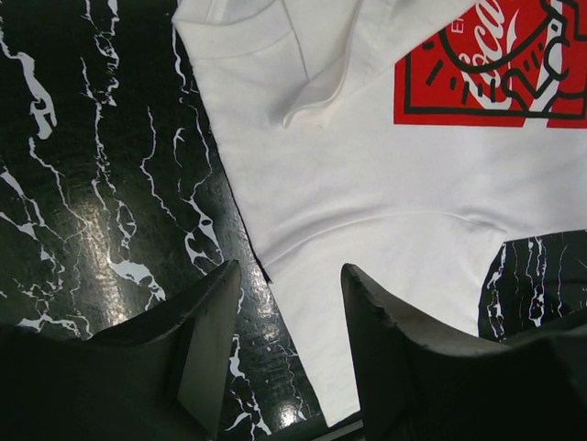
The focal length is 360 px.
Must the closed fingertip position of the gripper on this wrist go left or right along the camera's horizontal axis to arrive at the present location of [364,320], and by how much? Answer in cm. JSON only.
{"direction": "right", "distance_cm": 2.3}

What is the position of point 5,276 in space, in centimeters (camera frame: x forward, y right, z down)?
(23.5, -19.2, 3.5)

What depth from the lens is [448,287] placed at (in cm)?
36.0

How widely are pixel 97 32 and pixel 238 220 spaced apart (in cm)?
15.7

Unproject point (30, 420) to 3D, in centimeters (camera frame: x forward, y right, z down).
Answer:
(3.8, -2.9, 2.1)

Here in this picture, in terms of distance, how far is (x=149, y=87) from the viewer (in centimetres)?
24.7

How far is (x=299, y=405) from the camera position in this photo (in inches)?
12.79

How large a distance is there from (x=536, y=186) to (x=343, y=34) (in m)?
0.265

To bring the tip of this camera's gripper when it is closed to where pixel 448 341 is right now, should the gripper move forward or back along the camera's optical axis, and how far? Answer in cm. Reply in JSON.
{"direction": "back", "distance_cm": 7.8}

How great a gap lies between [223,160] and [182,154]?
0.029 metres

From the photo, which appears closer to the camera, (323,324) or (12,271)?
(12,271)

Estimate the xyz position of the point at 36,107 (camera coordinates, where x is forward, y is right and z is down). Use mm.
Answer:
(228, -167, -75)

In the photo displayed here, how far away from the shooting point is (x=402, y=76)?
30.8cm

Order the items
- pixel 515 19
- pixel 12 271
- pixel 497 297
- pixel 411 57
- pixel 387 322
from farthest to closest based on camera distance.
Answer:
pixel 497 297 → pixel 515 19 → pixel 411 57 → pixel 12 271 → pixel 387 322

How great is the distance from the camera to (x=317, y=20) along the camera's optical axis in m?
0.275

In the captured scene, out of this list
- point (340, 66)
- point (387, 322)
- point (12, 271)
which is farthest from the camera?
point (340, 66)

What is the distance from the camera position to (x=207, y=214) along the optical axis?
27.3 cm

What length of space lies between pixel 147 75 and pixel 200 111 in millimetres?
42

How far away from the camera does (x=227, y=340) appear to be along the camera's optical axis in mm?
124

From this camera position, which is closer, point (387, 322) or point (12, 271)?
point (387, 322)

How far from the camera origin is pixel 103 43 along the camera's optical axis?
0.234m

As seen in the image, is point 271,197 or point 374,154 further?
point 374,154

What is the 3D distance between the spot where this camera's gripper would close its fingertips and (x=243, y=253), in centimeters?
14.3

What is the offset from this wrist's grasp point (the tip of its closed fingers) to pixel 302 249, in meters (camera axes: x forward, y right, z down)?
(0.150, 0.008, 0.002)

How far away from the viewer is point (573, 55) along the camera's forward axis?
36.9 centimetres

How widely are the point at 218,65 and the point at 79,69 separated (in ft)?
0.299

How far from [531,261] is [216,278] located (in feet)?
1.324
